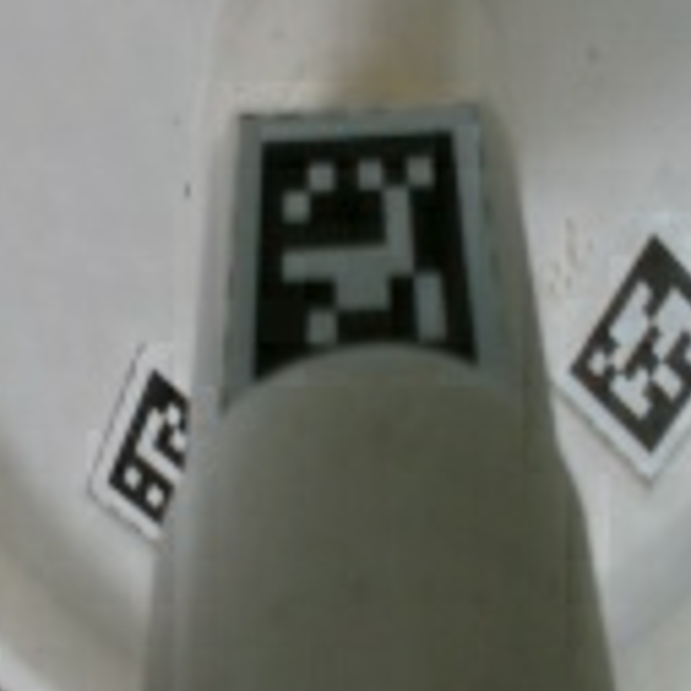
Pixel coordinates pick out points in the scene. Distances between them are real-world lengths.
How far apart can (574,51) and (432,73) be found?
3.3 cm

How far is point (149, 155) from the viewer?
0.141m

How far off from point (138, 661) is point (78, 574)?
1.6cm

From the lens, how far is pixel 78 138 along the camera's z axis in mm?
141

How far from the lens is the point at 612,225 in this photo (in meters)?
0.146

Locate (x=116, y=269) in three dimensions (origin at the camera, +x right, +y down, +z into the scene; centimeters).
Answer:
(-4.0, -0.8, 14.9)

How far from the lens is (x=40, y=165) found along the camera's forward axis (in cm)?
14.3

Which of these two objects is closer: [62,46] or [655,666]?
[62,46]

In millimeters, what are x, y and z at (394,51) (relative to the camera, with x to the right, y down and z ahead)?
(6, -21, 111)

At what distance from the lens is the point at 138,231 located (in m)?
0.147

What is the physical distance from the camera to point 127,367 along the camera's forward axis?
157 millimetres

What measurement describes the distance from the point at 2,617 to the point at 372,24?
10.5 cm

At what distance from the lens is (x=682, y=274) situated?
149 mm

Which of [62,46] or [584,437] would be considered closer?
[62,46]

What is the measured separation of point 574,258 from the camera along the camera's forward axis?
0.148 meters

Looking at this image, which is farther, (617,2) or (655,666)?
(655,666)

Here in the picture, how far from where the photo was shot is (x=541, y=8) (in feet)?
0.434

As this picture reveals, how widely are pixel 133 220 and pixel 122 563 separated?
47 mm

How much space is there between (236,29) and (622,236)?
68 millimetres

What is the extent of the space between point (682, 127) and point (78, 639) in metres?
0.125

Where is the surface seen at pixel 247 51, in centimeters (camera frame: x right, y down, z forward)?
(-1.3, -2.3, 11.8)
